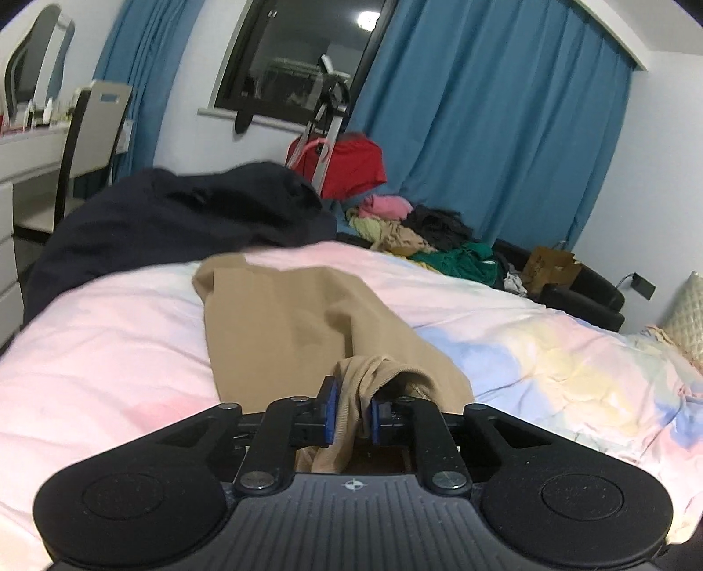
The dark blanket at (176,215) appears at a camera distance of 0.47 m.
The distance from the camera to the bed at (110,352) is 0.32 m.
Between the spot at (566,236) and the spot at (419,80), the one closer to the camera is the spot at (419,80).
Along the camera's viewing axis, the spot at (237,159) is 1.61 m out.
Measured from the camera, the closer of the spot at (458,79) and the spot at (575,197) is the spot at (458,79).
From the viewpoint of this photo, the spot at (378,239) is 1.48 m away.
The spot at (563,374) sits 0.52 m from the camera.
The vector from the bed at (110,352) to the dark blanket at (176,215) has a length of 0.26 m.
